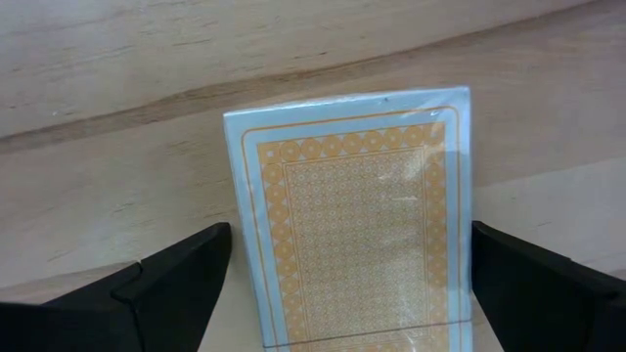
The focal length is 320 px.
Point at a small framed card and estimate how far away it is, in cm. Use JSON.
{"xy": [350, 162], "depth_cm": 8.5}
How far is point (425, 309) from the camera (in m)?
0.095
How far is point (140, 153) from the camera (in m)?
0.099
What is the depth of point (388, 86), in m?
0.097
